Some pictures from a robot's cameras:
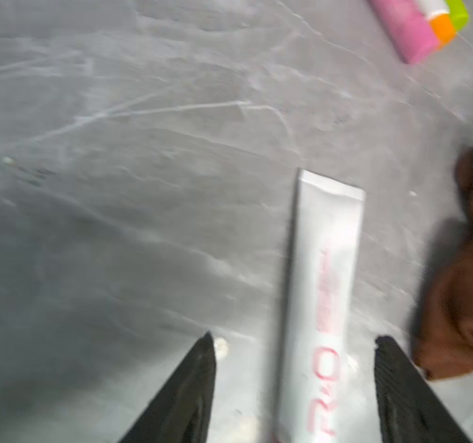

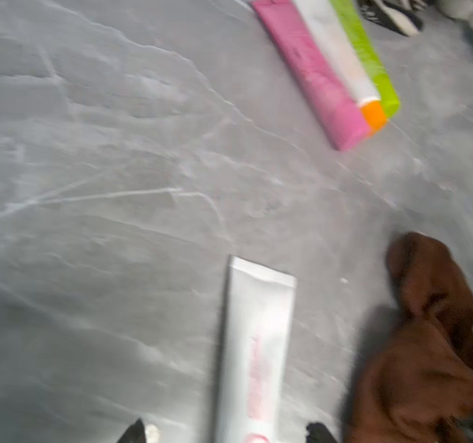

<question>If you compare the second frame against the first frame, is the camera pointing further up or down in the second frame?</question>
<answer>up</answer>
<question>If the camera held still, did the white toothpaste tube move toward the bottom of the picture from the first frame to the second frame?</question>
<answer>yes</answer>
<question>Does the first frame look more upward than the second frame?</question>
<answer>no</answer>
